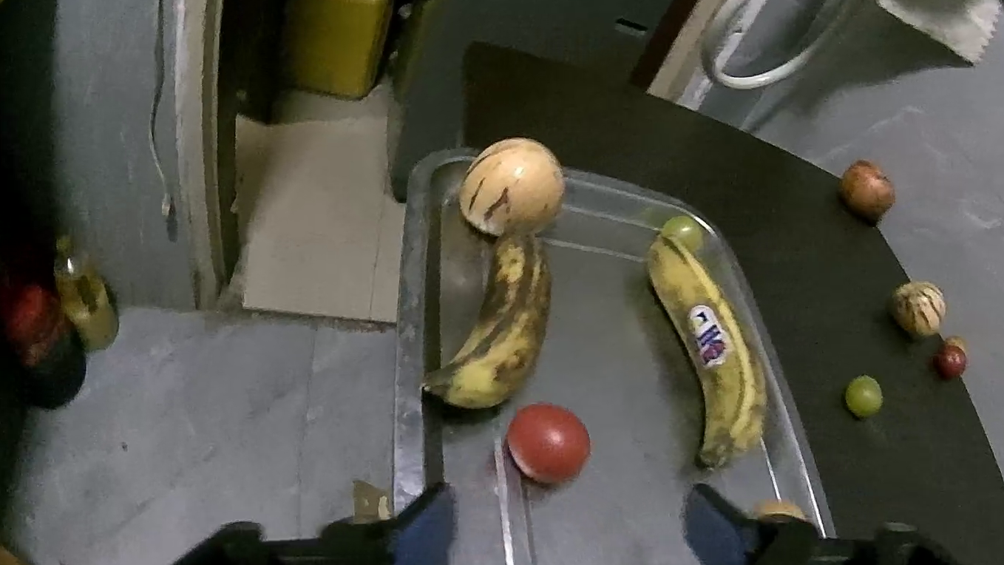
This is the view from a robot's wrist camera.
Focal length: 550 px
(1) Before the grasp: does the striped tan melon at (511, 185) fit within a 3 inches grip aperture? Format: JSON
Solution: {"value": true}
(2) Work out whether the small red fruit at (950, 359) or the metal tray is the more distant one. Format: JSON
Solution: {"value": "small red fruit"}
(3) What's the camera's distance to the small striped melon at (918, 308) in inches? Format: JSON
Solution: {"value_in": 15.9}
(4) Which of the green grape and the reddish-brown fruit at (868, 189) is at the front, depth-wise? Format: JSON
Solution: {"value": "green grape"}
